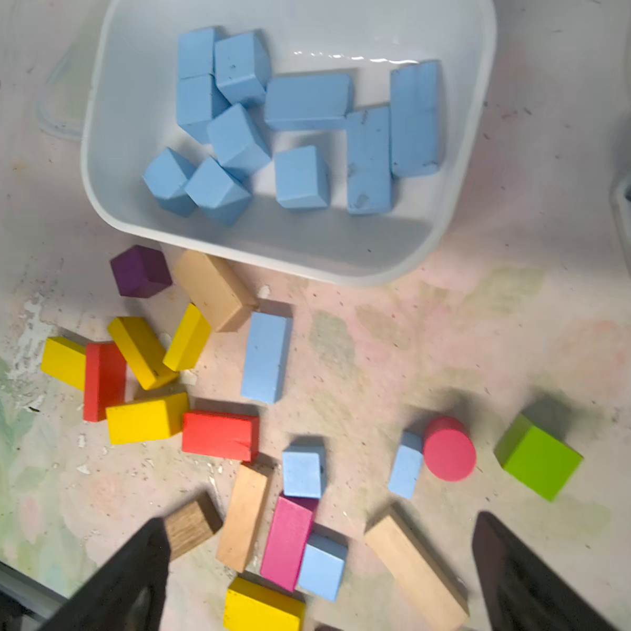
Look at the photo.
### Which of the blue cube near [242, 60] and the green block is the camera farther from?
blue cube

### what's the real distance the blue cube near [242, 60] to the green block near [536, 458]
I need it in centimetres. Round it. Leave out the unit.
30

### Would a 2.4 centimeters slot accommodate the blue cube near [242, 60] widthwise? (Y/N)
N

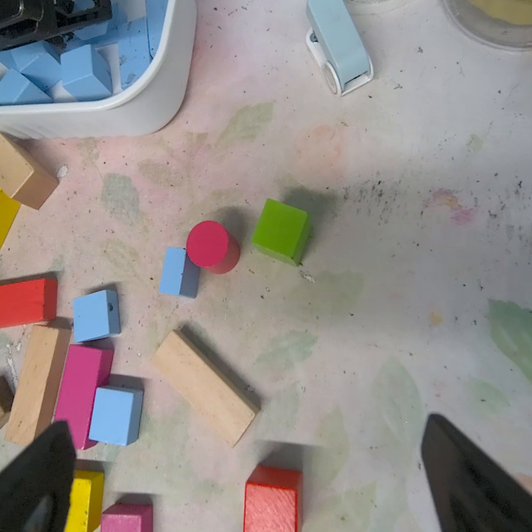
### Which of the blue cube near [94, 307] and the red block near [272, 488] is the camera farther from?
blue cube

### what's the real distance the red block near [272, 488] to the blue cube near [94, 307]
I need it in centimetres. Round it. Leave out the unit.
16

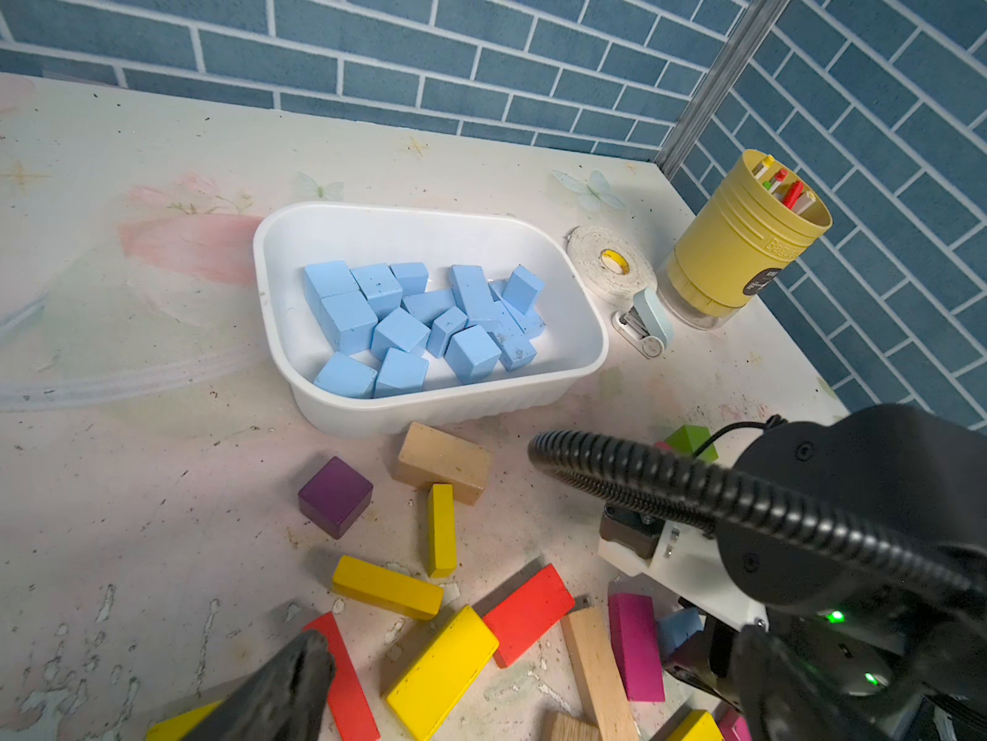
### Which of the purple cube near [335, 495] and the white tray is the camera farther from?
white tray

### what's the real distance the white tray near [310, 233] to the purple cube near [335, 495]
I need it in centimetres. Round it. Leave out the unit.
18

